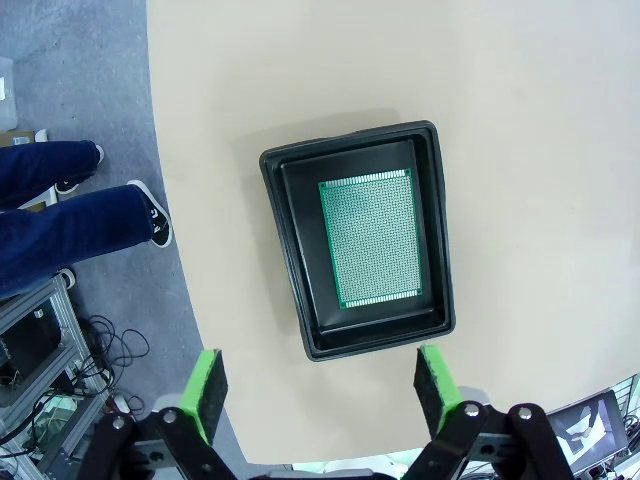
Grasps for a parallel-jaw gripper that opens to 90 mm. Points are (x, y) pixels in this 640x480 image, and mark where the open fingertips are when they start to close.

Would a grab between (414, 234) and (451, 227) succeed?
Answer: Yes

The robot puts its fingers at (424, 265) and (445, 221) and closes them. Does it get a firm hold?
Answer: No

